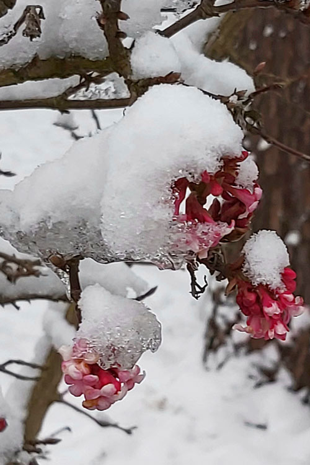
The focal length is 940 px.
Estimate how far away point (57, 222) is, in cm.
51.1
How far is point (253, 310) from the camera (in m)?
0.508
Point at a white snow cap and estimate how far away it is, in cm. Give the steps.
Pixel: (159, 162)
Endpoints: (113, 253), (200, 92)
Apparent size = sqrt((200 - 113)^2 + (253 - 92)^2) = 183 px
Real size ≈ 8.7 cm
Depth = focal length * real size / apparent size = 940 * 8.7 / 183 = 44.7 cm
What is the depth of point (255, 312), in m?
0.508
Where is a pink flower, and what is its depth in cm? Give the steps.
Pixel: (218, 211)
Endpoints: (180, 248), (247, 152)
Apparent size = sqrt((247 - 180)^2 + (248 - 152)^2) = 117 px
Real size ≈ 5.7 cm
Depth = focal length * real size / apparent size = 940 * 5.7 / 117 = 45.8 cm
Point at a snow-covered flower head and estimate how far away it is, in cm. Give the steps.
Pixel: (108, 348)
Endpoints: (89, 408), (124, 298)
Apparent size = sqrt((124 - 89)^2 + (408 - 298)^2) = 115 px
Real size ≈ 6.1 cm
Depth = focal length * real size / apparent size = 940 * 6.1 / 115 = 49.9 cm
